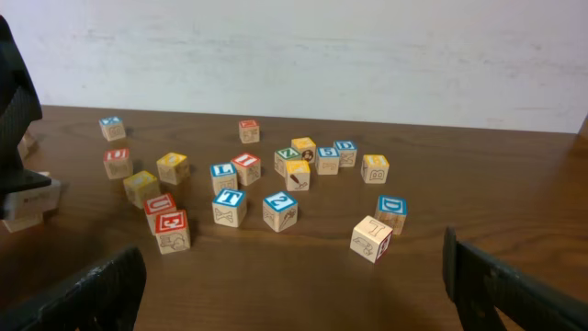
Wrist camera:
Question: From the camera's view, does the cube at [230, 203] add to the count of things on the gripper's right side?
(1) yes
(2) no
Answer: (2)

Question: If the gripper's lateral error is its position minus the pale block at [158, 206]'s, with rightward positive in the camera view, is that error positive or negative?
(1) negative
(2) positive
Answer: (2)

